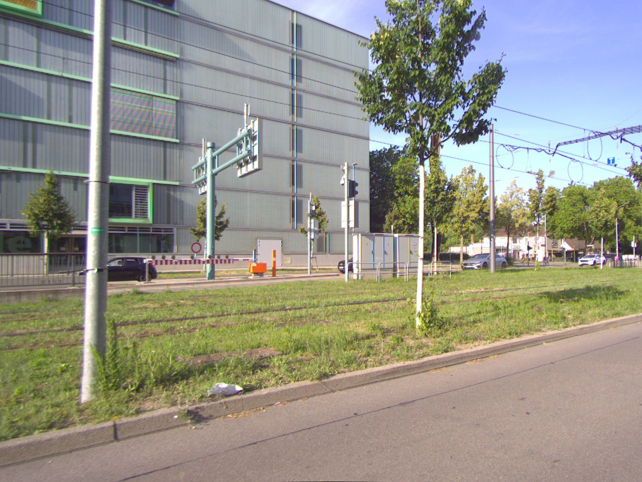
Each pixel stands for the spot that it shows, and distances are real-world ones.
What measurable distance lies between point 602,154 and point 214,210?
97.9ft

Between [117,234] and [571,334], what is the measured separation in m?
33.4

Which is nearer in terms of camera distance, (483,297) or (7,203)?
(483,297)

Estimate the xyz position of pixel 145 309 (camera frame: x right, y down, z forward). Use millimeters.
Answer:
(-3941, 1478, 8975)

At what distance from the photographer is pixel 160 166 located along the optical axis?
34.6 metres

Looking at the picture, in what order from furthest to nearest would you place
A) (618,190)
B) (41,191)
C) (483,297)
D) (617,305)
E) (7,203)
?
(618,190) → (7,203) → (41,191) → (483,297) → (617,305)

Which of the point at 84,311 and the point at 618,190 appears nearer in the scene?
the point at 84,311

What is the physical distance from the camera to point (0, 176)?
28805 millimetres

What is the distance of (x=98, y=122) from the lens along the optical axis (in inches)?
145

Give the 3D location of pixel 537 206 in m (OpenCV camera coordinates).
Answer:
(14.94, -2.30, 26.80)

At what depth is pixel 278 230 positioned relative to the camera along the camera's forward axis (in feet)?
133

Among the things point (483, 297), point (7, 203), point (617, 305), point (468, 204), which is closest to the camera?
point (617, 305)

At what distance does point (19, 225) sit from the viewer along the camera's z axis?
29.3m

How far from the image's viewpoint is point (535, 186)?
2752cm

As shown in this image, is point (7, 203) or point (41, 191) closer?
point (41, 191)

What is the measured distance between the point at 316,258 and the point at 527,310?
34440 millimetres

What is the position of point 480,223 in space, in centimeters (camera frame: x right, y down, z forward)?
(1906, -206, 4643)

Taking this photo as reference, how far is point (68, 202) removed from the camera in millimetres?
30969

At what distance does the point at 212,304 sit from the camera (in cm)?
988

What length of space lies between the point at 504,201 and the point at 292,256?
1207 inches

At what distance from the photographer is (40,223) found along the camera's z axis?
25.9 metres

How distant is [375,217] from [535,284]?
1495 inches

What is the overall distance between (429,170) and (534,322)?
14.9 meters
